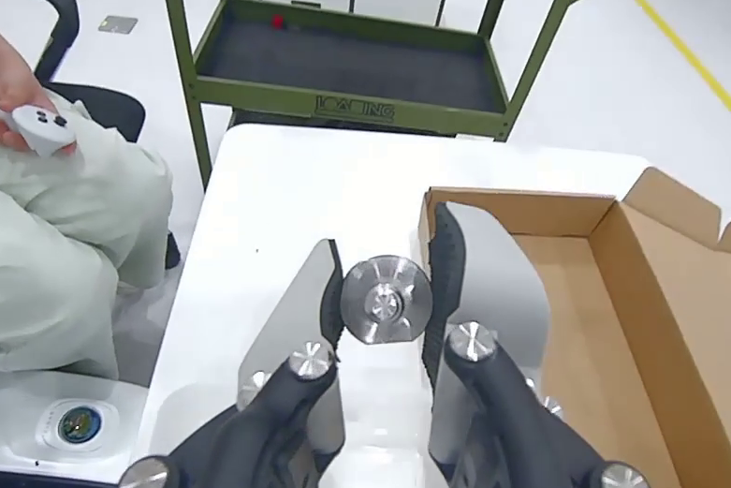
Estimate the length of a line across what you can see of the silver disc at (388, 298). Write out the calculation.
Actual size: about 2.2 cm
Edges: (340, 302), (430, 296)
Apparent size = sqrt((430 - 340)^2 + (302 - 296)^2) = 90 px
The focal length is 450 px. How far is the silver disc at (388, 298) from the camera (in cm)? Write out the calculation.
Distance from the camera = focal length * actual size / apparent size = 450 * 2.2 / 90 = 11.0 cm
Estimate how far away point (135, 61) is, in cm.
149.7
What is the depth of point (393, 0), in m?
1.752
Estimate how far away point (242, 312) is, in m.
0.423
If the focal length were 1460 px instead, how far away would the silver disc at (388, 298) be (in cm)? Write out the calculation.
Distance from the camera = focal length * actual size / apparent size = 1460 * 2.2 / 90 = 35.7 cm
